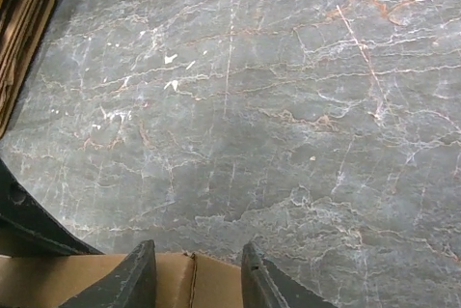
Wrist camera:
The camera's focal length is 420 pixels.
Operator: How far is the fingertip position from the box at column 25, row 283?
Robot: approx 0.086m
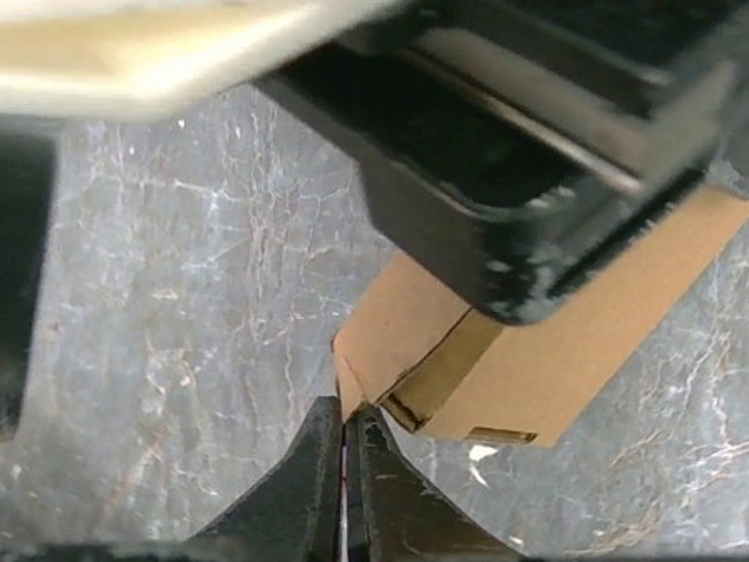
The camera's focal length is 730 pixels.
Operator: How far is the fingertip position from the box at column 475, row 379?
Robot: approx 0.034m
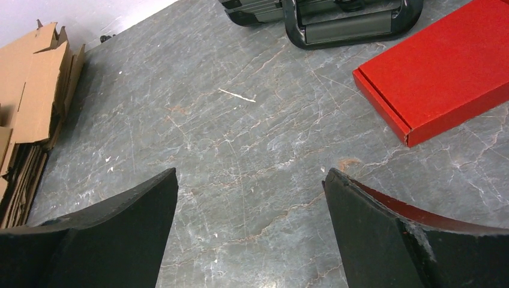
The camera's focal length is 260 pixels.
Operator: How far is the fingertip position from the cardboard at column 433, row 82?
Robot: approx 0.167m
